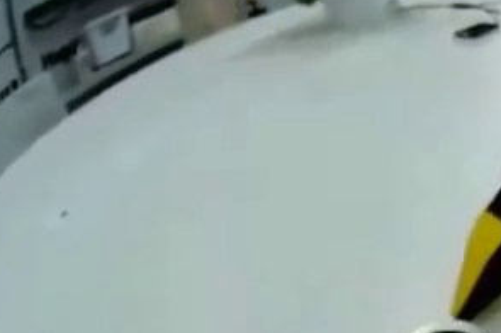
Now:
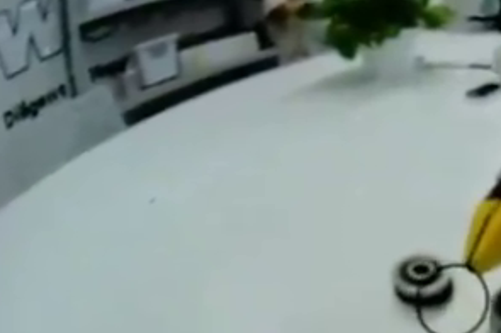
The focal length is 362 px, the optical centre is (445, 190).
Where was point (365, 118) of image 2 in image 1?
[330, 71]
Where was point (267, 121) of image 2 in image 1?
[209, 87]
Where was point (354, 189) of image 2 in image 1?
[316, 177]
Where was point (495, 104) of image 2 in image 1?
[489, 46]
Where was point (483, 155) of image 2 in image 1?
[498, 113]
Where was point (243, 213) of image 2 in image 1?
[161, 229]
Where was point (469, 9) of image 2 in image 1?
out of view
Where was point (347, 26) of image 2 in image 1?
out of view
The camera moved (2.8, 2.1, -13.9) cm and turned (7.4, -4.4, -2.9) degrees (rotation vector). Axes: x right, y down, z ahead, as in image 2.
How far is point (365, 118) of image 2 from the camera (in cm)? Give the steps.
Same point in image 1: (330, 71)
Lens distortion: too large to triangulate
Depth by eye ≈ 61.6 cm
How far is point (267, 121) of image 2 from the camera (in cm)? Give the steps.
Same point in image 1: (209, 87)
Lens distortion: too large to triangulate
Depth by eye ≈ 64.1 cm
